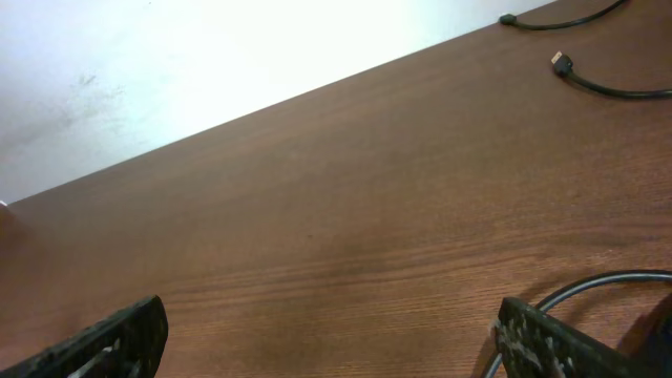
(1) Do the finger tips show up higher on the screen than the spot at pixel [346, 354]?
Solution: Yes.
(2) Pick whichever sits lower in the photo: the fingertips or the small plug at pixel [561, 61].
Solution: In the photo, the fingertips appear lower than the small plug at pixel [561, 61].
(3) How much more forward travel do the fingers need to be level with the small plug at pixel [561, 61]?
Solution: Ignoring sideways offset, the small plug at pixel [561, 61] is ahead of the fingertips along the tool axis by 32.1 centimetres.
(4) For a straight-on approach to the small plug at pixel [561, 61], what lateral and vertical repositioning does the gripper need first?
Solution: In the plane at right angles to the fingers, the tool must move to align with the small plug at pixel [561, 61] by 24.6 centimetres right and 4.4 centimetres up.
